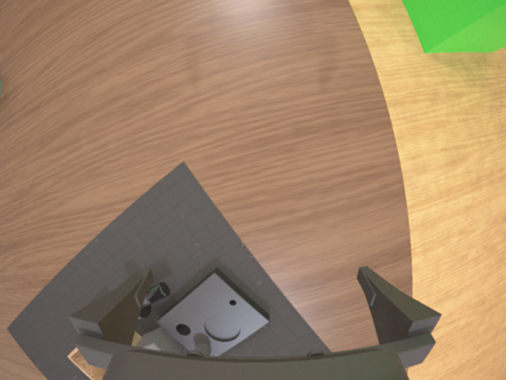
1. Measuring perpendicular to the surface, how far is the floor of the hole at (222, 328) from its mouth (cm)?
0.3
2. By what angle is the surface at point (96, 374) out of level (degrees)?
90
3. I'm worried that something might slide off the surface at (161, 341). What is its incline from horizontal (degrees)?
90
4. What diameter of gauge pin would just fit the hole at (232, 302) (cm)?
0.7
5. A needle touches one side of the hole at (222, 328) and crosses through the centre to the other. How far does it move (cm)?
3.8
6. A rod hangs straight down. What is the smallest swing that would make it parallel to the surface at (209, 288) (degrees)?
90
